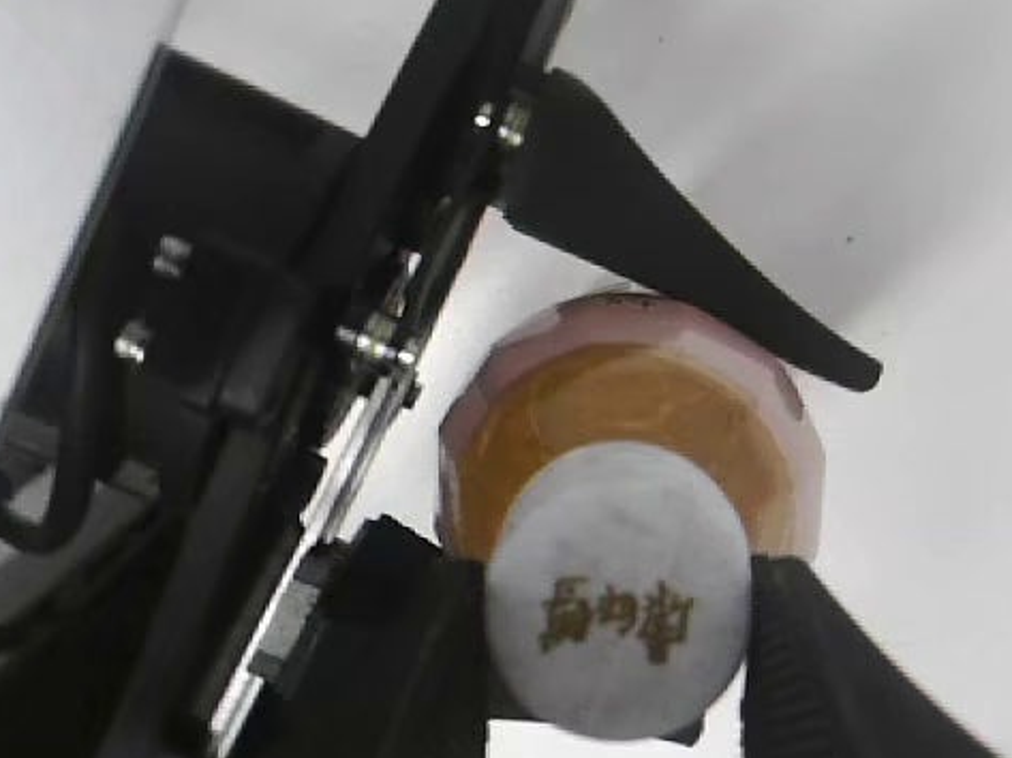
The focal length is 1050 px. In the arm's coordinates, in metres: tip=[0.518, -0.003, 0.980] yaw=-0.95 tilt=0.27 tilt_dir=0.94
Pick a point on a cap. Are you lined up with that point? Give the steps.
Cap: pixel (619, 617)
Spot straight below the gripper: (619, 642)
Error right in the image ≈ 0.000 m
Error up in the image ≈ 0.007 m
Image right, in the arm's axes = (cos(yaw), sin(yaw)) = (cos(-0.95), sin(-0.95)) = (0.582, -0.813)
Image up, in the arm's axes = (-sin(yaw), cos(yaw)) = (0.813, 0.582)
Move = error right × image right + error up × image up = 0.000 × (0.582, -0.813) + 0.007 × (0.813, 0.582) = (0.006, 0.004) m
Target = tip + move = (0.518, -0.003) + (0.006, 0.004) = (0.524, 0.001) m
Length of the move = √(0.006² + 0.004²) = 0.007 m
Lined up (within 0.02 m)? 0.007 < 0.02, so yes
